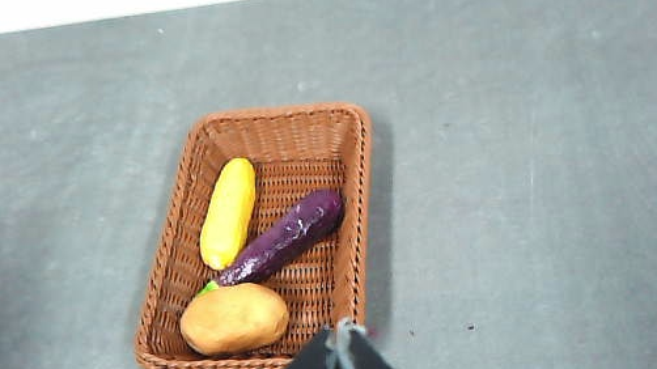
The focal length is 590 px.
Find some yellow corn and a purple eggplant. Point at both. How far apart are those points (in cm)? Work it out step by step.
Yellow corn: pixel (221, 234), depth ≈ 54.7 cm
Purple eggplant: pixel (312, 220), depth ≈ 54.7 cm
Offset across the image ≈ 8.5 cm
Depth offset = 54.7 - 54.7 = 0.0 cm
Distance = sqrt(offset across the image^2 + depth offset^2) = sqrt(8.5^2 + 0.0^2) = 8.5 cm
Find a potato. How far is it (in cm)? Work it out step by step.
Location: (230, 319)
Edge pixels: (182, 331), (285, 306)
Apparent span = sqrt((285 - 182)^2 + (331 - 306)^2) = 106 px
Physical span ≈ 8.7 cm
Depth = focal length * physical span / apparent span = 590 * 8.7 / 106 = 48.4 cm
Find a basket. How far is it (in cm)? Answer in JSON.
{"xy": [302, 149], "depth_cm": 63.3}
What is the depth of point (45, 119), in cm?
74.0
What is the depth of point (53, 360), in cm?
55.9
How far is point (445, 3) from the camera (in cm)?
76.3
